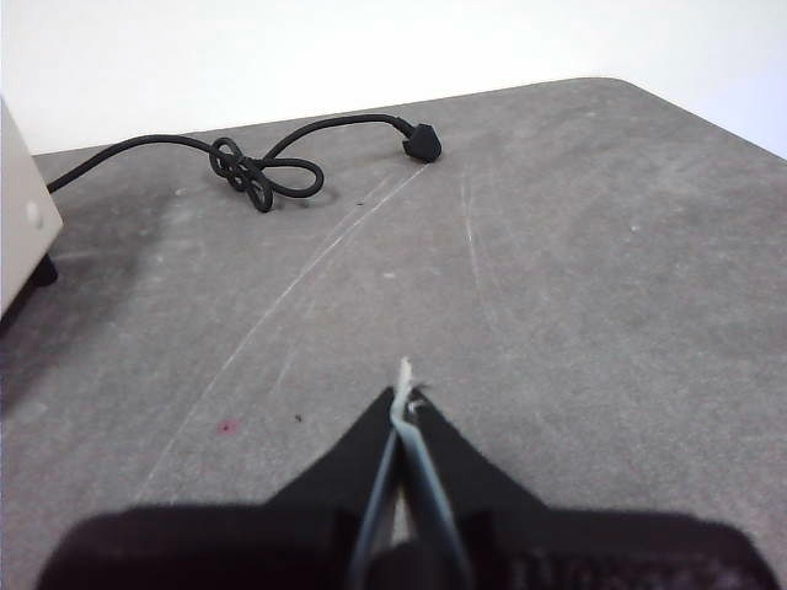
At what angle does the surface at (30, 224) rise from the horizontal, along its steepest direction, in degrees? approximately 88°
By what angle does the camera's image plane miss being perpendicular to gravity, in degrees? approximately 55°
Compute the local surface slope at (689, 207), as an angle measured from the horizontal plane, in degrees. approximately 0°
